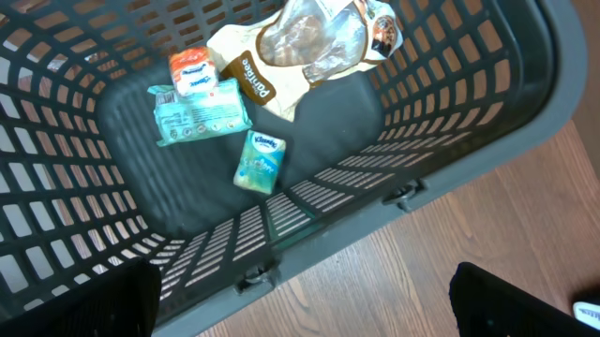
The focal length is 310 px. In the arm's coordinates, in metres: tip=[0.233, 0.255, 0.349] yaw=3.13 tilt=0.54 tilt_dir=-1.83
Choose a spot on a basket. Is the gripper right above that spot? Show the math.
Basket: at (409, 126)
Where the gripper would land: (270, 221)
Offset right in the picture ~ 0.167 m
Offset up in the picture ~ 0.104 m
Picture right, in the arm's axes = (cos(yaw), sin(yaw)) = (cos(3.13), sin(3.13)) = (-1.000, 0.012)
Picture up, in the arm's axes = (-sin(yaw), cos(yaw)) = (-0.012, -1.000)
Move = offset right * picture right + offset up * picture up = 0.167 * (-1.000, 0.012) + 0.104 * (-0.012, -1.000) = (-0.168, -0.102) m
New position = tip + move = (0.233, 0.255) + (-0.168, -0.102) = (0.065, 0.153) m
Distance to move = sqrt((-0.168)**2 + (-0.102)**2) = 0.197 m
Lined up (within 0.02 m)? 0.197 >= 0.02, so no
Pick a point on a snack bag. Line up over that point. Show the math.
Snack bag: at (194, 78)
Where the gripper would land: (270, 221)
Offset right in the picture ~ -0.087 m
Offset up in the picture ~ 0.158 m
Picture right, in the arm's axes = (cos(yaw), sin(yaw)) = (cos(3.13), sin(3.13)) = (-1.000, 0.012)
Picture up, in the arm's axes = (-sin(yaw), cos(yaw)) = (-0.012, -1.000)
Move = offset right * picture right + offset up * picture up = -0.087 * (-1.000, 0.012) + 0.158 * (-0.012, -1.000) = (0.085, -0.159) m
New position = tip + move = (0.233, 0.255) + (0.085, -0.159) = (0.318, 0.096) m
Distance to move = sqrt(0.085**2 + (-0.159)**2) = 0.180 m
Lined up before the move (within 0.02 m)? 0.180 >= 0.02, so no
